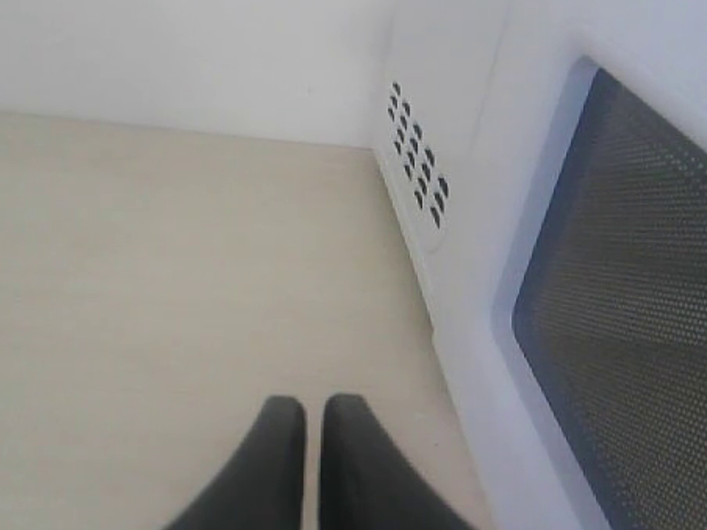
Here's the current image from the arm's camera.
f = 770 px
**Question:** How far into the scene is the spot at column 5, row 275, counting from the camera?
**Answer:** 18.1 in

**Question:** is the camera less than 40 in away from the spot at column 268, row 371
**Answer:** yes

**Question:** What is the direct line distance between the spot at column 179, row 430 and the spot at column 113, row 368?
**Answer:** 2.3 in

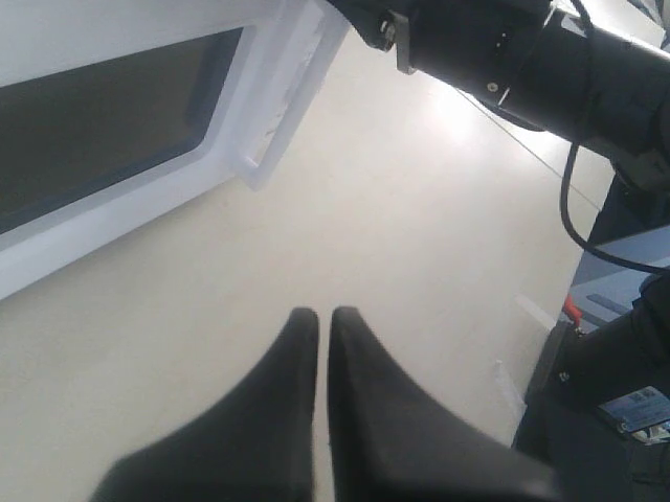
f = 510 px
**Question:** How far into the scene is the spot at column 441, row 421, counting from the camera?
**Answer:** 2.8 in

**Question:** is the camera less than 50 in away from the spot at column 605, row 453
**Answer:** yes

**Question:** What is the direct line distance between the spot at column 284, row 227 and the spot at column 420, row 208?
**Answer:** 7.4 in

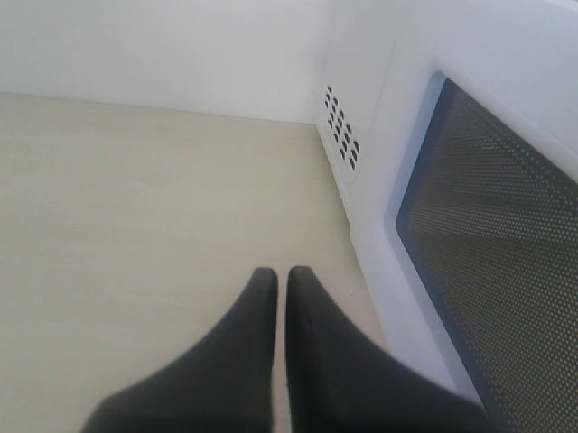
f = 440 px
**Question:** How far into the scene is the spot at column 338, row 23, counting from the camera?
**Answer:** 21.3 in

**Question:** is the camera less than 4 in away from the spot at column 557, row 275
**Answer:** no

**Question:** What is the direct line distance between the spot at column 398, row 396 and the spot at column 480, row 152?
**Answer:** 8.6 in

